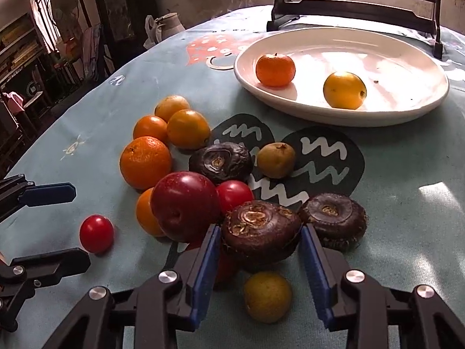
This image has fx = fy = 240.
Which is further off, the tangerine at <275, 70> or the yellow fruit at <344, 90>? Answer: the tangerine
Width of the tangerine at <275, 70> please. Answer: 4 centimetres
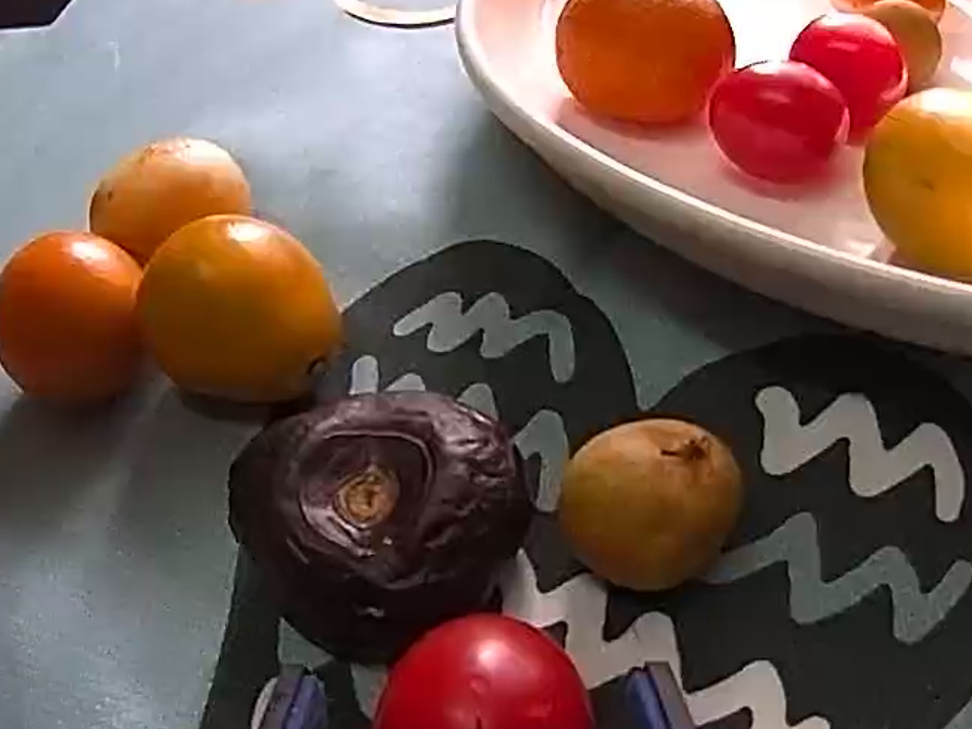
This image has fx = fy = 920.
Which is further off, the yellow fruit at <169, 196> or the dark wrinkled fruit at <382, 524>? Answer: the yellow fruit
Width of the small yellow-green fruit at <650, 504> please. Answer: 3 centimetres
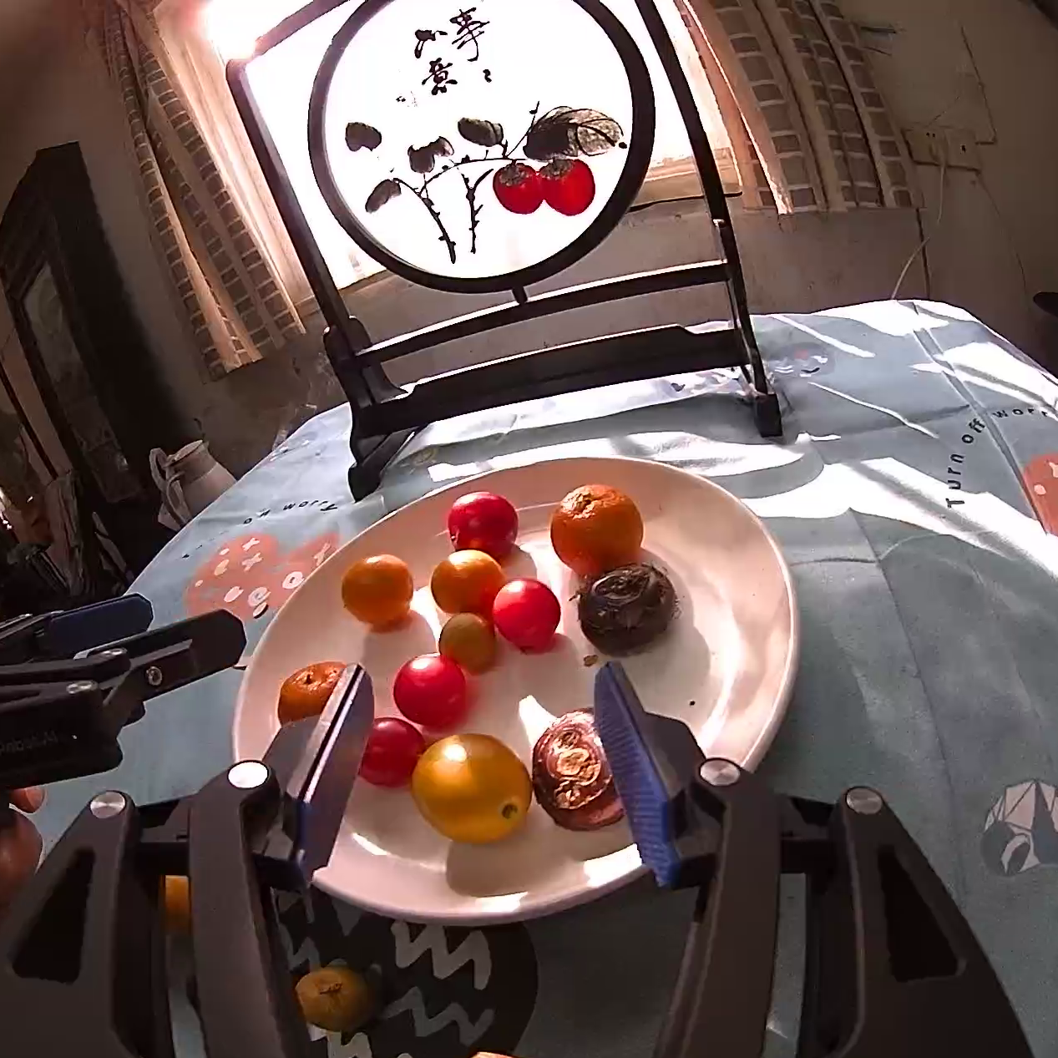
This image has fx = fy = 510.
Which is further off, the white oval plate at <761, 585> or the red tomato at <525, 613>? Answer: the red tomato
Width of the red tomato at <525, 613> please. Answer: 3 centimetres
